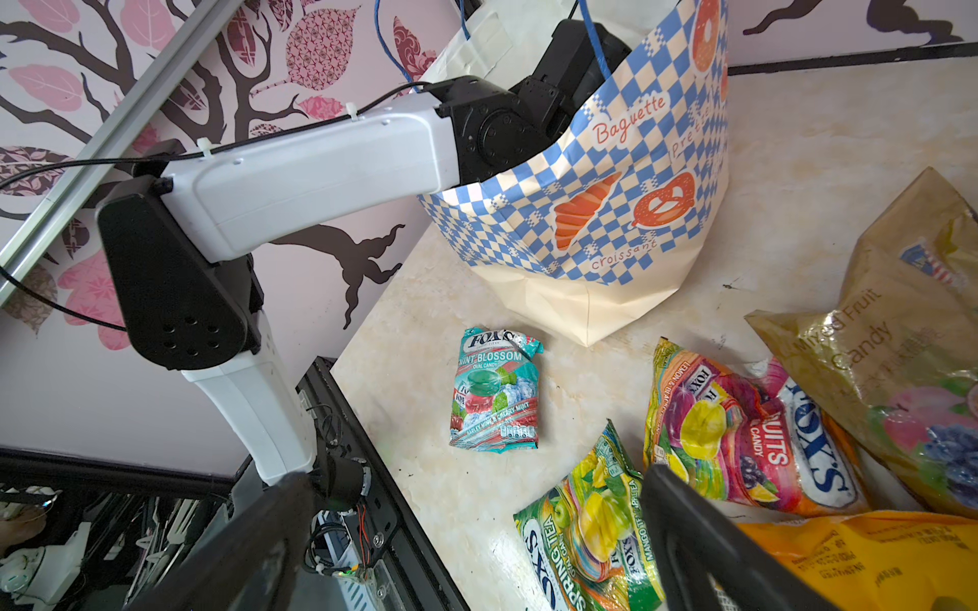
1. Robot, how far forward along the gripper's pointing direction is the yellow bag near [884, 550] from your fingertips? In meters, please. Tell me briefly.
Around 0.045m to go.
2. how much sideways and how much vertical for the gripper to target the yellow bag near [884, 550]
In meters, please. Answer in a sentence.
You'd go 0.226m to the right and 0.117m down.
